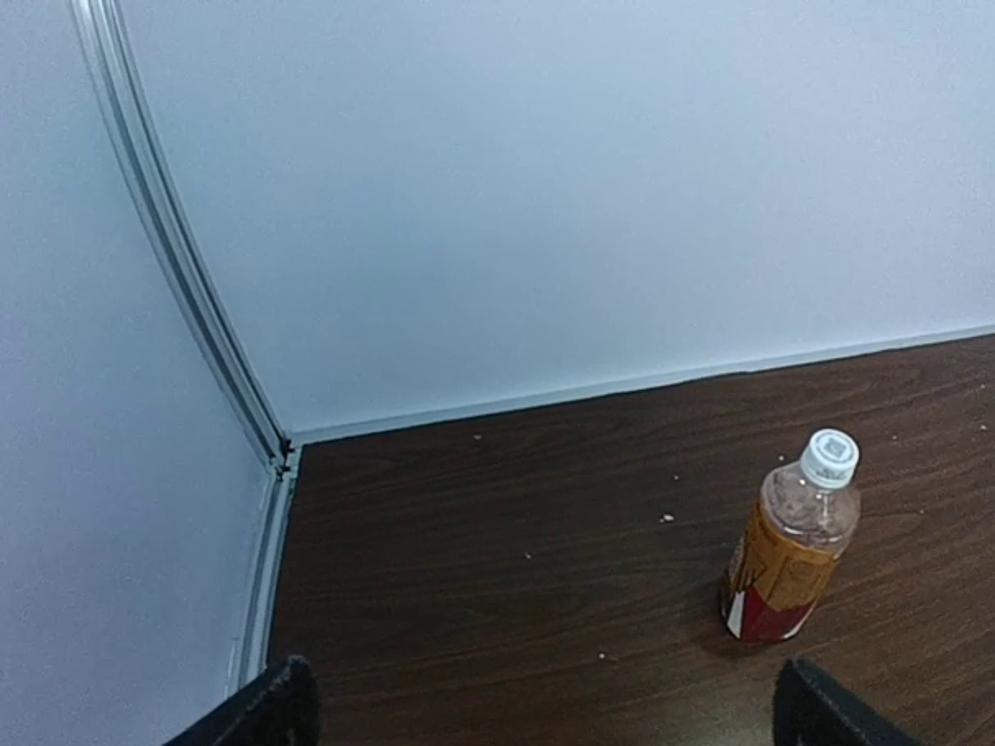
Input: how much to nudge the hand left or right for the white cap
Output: Right 15.4 cm.
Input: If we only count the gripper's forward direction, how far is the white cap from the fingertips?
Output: About 17.4 cm.
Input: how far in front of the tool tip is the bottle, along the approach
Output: About 17.4 cm.
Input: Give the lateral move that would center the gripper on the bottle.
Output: Right 14.5 cm.
